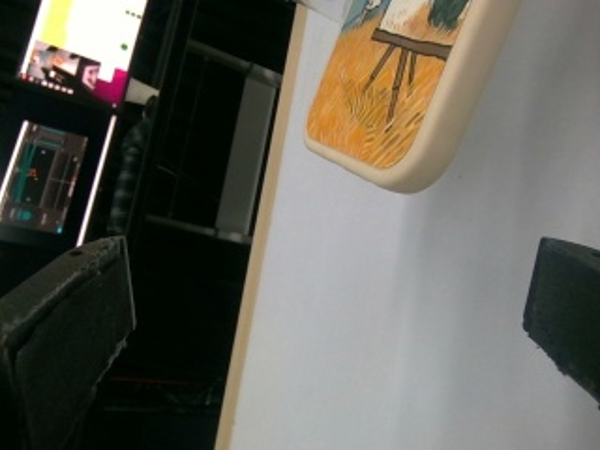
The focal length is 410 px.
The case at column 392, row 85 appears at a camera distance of 115 millimetres.
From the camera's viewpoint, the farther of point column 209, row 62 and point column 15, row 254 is point column 209, row 62.
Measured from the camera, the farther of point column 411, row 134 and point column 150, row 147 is point column 150, row 147.
